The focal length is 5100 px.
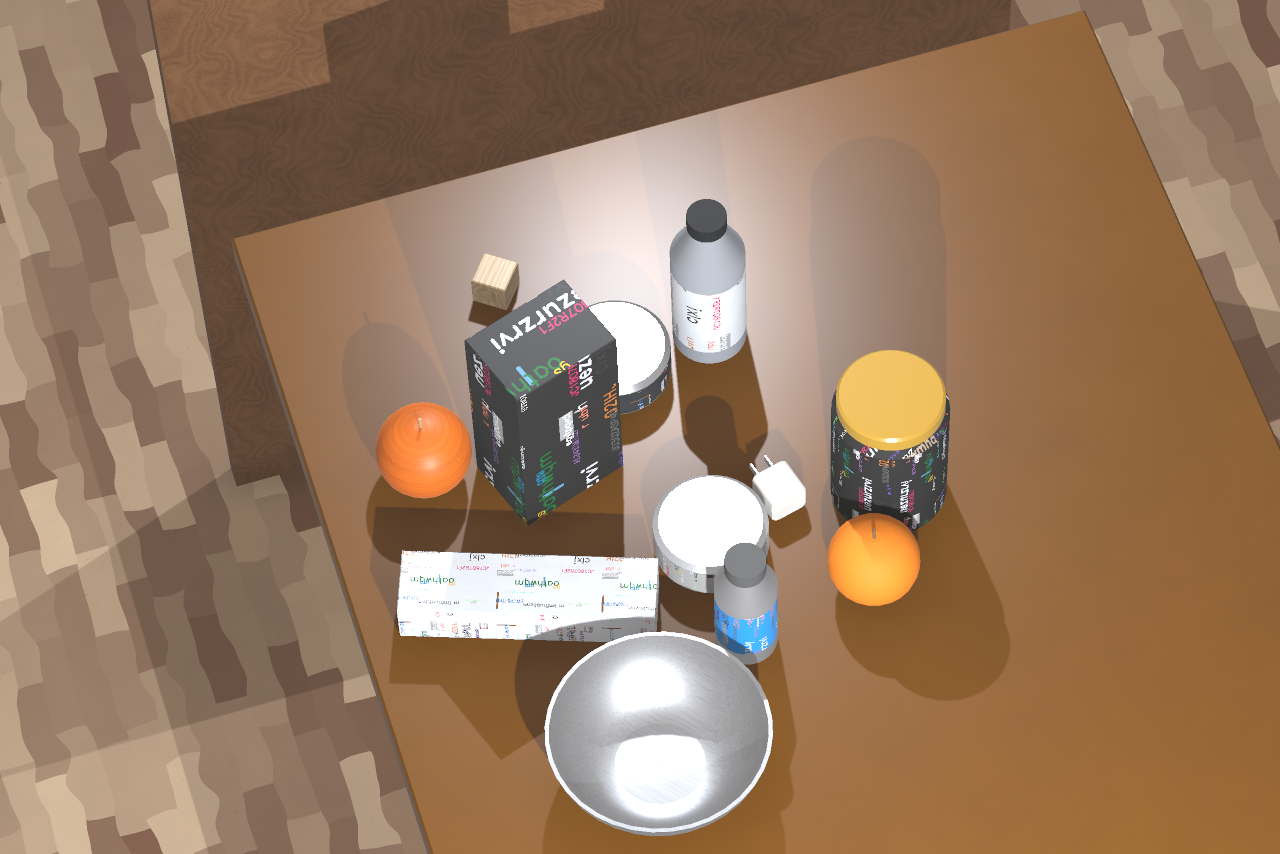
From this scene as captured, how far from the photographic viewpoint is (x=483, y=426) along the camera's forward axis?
3.725m

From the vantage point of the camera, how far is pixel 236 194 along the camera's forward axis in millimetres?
4180

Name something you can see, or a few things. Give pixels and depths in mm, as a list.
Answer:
- bottle (746, 604): 3633 mm

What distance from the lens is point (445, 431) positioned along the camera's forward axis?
12.272ft

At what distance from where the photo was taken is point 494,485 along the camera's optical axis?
12.413 ft

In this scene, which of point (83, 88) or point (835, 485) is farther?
point (83, 88)

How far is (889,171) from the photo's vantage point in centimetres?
392.9

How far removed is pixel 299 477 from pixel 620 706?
935mm

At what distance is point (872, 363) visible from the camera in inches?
144.88

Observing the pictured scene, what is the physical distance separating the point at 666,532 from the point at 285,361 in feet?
1.114

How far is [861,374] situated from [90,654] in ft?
3.402

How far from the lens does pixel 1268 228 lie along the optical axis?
466.2cm

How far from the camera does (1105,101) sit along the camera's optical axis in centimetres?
395.9

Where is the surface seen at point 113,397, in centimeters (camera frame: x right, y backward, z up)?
(-47.5, -459.8, 2.7)

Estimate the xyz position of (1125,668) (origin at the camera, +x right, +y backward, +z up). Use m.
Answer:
(0.351, -3.691, -0.175)

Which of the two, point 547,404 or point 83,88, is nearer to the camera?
point 547,404

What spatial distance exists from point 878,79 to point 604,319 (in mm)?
324
